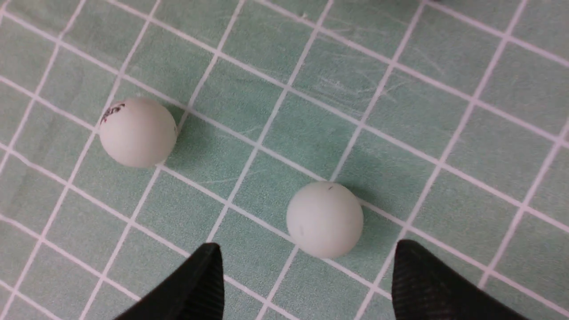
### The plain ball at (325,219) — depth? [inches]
7.8 inches

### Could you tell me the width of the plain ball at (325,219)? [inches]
1.6 inches

